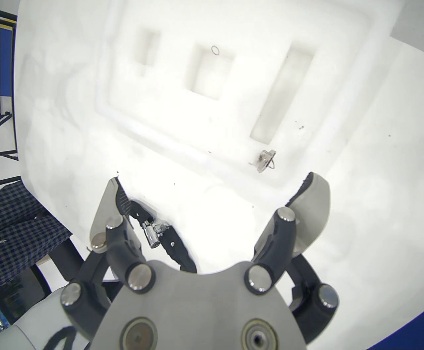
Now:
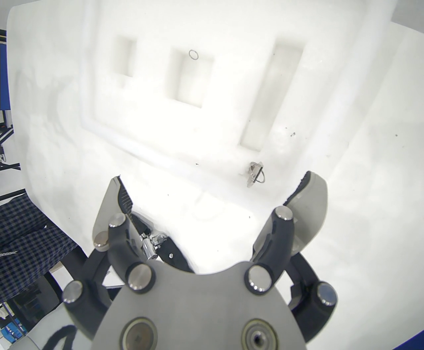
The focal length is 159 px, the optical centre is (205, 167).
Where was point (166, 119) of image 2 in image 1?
[182, 108]
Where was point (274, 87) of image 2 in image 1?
[286, 86]
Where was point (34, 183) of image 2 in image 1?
[32, 170]
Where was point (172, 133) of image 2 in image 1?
[187, 122]
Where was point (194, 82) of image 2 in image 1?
[213, 76]
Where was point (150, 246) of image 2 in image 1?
[153, 233]
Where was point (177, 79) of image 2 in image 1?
[196, 72]
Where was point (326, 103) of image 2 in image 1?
[332, 102]
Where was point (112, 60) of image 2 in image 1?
[133, 50]
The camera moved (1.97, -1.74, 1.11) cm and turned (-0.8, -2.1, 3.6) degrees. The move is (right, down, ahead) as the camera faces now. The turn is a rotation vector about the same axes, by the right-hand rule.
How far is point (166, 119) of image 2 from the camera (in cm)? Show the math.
Same point in image 1: (182, 108)
Lens distortion: small
Without the rotation = (182, 108) rotated by (0.8, 2.1, -3.6) degrees = (184, 107)
Disparity in x = 184 - 166 = 18 px
Pixels from centre = 184 - 205 = -21 px
Depth = (focal length * move right - pixels from centre * move ahead) / disparity = (159 * 1.97 - (-21) * 1.11) / 18 = (313.23 - (-23.31)) / 18 = 336.54 / 18 = 18.7 cm
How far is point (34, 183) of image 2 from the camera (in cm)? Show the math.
Same point in image 1: (32, 170)
Lens distortion: too large to triangulate
Depth by eye ≈ 48.1 cm
